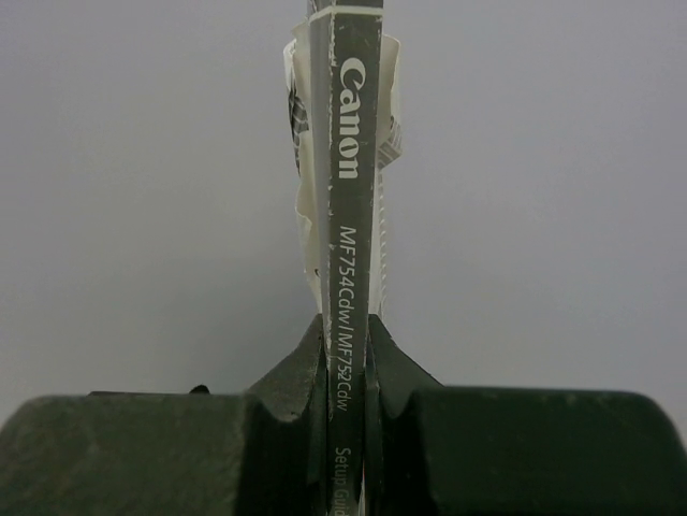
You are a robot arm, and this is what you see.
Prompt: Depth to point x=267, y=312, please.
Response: 389 millimetres

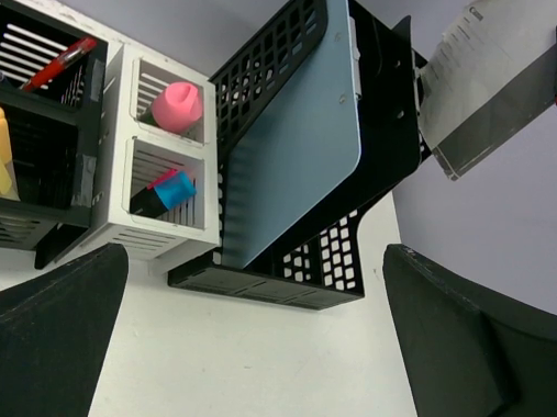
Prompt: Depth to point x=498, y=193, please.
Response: 807 millimetres

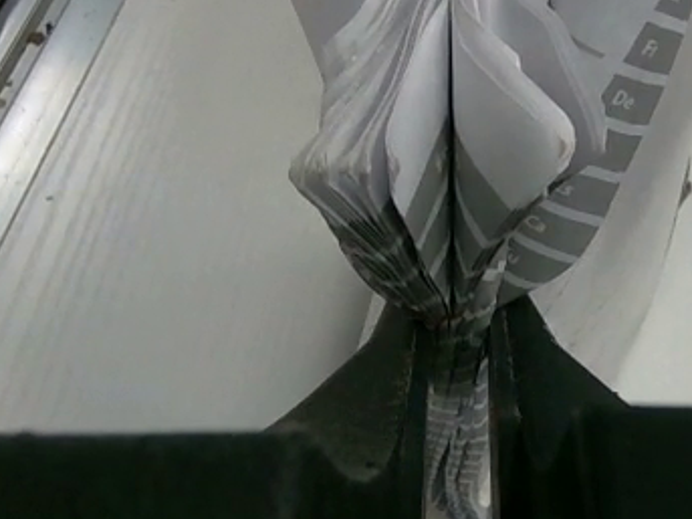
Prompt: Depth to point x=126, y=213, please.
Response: 281 millimetres

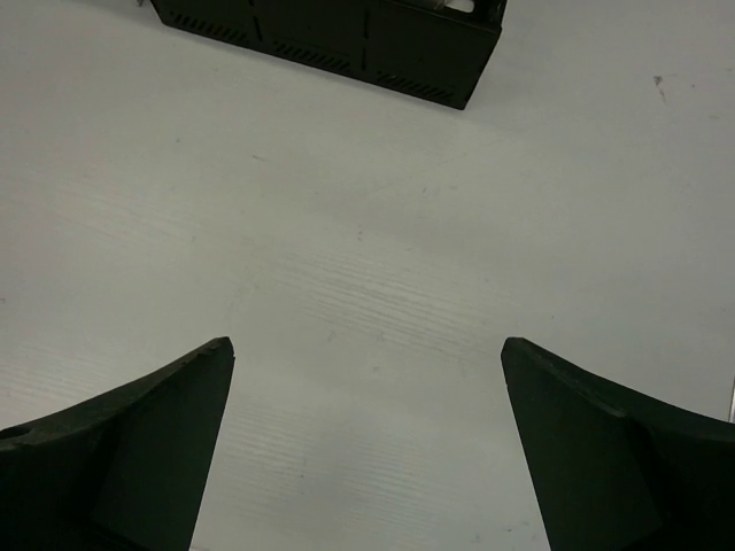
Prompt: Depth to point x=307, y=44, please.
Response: 326 millimetres

